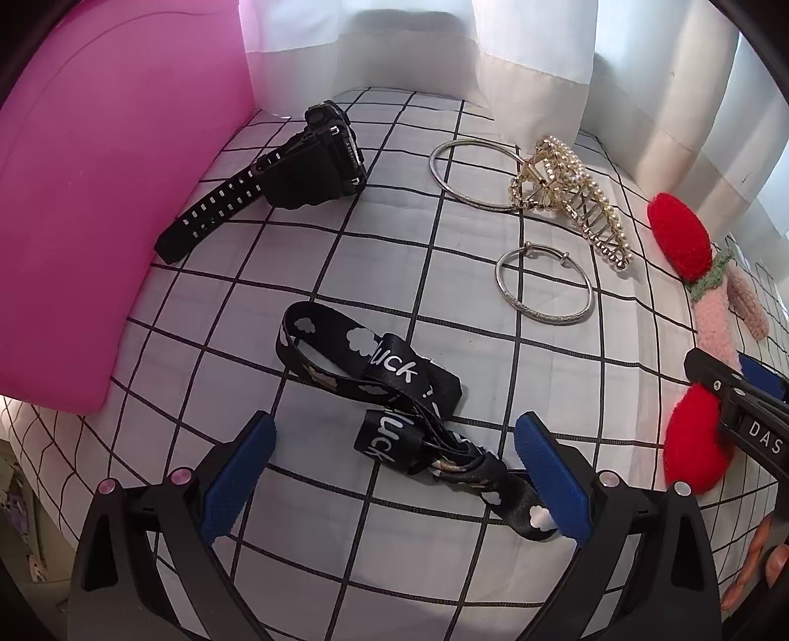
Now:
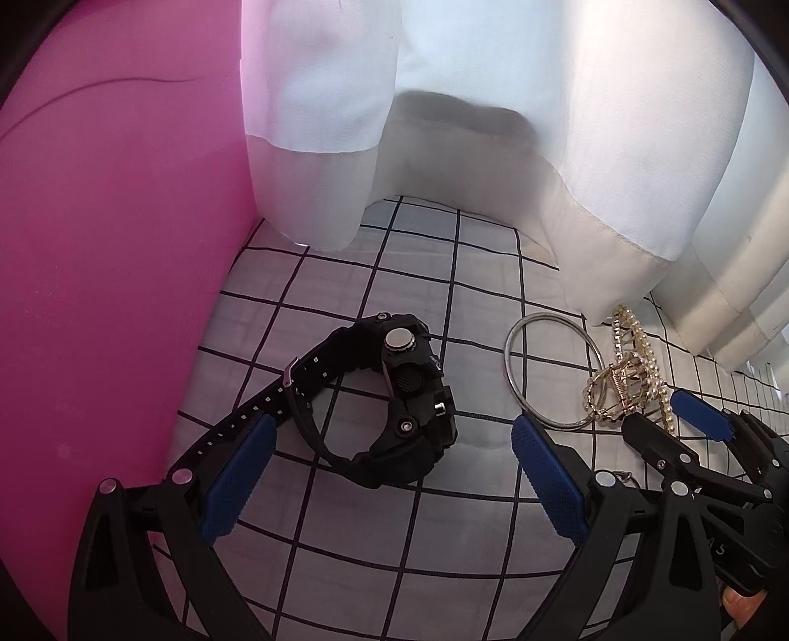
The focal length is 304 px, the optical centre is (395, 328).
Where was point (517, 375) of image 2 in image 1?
[440, 170]
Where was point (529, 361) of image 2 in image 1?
[453, 163]
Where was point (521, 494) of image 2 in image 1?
[436, 244]
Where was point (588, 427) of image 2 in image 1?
[515, 212]
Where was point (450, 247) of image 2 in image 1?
[400, 107]
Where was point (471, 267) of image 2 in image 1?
[413, 116]
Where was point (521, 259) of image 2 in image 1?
[461, 113]
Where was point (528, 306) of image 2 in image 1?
[460, 136]
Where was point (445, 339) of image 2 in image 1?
[380, 150]
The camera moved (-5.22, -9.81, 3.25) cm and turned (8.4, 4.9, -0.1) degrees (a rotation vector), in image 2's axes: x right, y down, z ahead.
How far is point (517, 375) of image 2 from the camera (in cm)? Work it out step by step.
In image 1: (440, 170)
Lens distortion: too large to triangulate
Estimated depth ≈ 15.1 cm
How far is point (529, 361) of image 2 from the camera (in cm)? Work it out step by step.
In image 1: (453, 163)
Lens distortion: too large to triangulate
Estimated depth ≈ 15.6 cm
